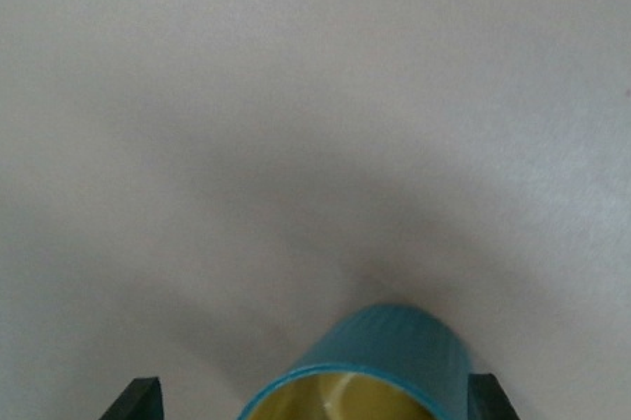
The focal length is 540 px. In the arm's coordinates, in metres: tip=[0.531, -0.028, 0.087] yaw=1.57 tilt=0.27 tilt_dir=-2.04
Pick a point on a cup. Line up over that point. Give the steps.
Cup: pixel (383, 362)
Going straight down, the gripper lands at: (373, 318)
Offset right in the picture: about 0.020 m
Offset up in the picture: about 0.007 m (as if seen from straight overhead; perspective puts the point's pixel below the landing spot)
Picture right, in the arm's axes = (cos(yaw), sin(yaw)) = (cos(1.57), sin(1.57)) = (0.001, 1.000)
Picture up, in the arm's axes = (-sin(yaw), cos(yaw)) = (-1.000, 0.001)
Move = offset right * picture right + offset up * picture up = 0.020 * (0.001, 1.000) + 0.007 * (-1.000, 0.001) = (-0.007, 0.020) m
Goal = tip + move = (0.531, -0.028) + (-0.007, 0.020) = (0.524, -0.008) m
Length of the move = sqrt((-0.007)^2 + 0.020^2) = 0.021 m
Lined up already (within 0.02 m)? 0.021 >= 0.02, so no
